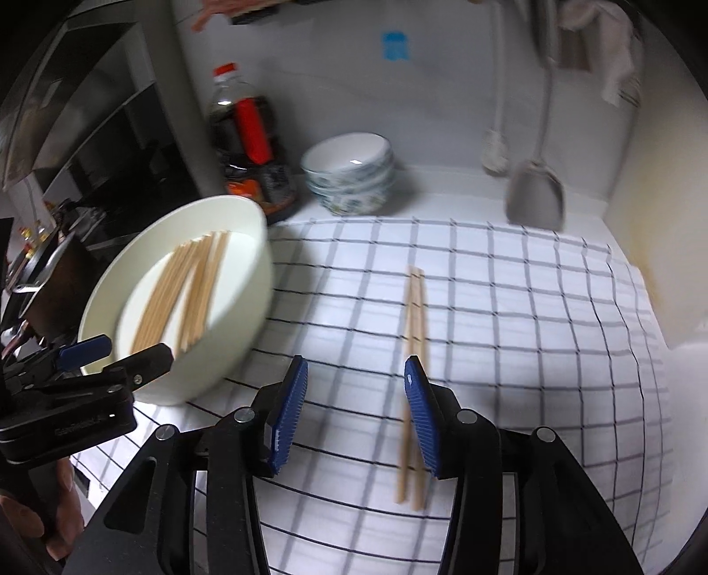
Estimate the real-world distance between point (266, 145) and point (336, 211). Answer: 13.4 cm
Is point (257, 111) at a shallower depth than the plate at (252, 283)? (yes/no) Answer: no
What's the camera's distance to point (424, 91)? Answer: 28.4 cm
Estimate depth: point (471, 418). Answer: 7.3 cm
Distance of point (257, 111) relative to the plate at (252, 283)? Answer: 23.4 cm
